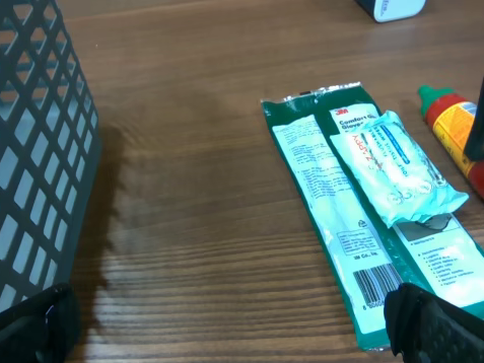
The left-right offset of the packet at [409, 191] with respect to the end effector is 15.5 cm right.
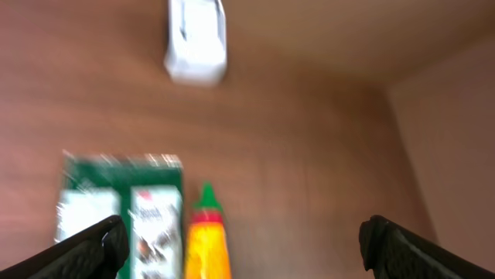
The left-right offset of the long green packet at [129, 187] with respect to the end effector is 15.4 cm left.
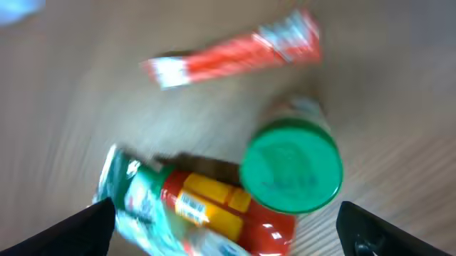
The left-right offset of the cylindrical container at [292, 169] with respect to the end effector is 3.7 cm right.
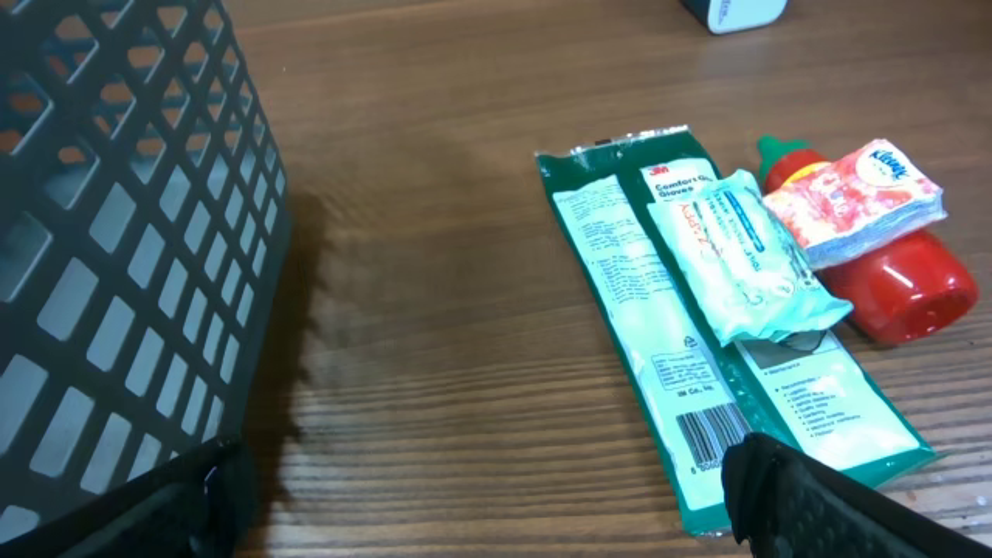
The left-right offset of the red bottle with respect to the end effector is 22.5 cm right.
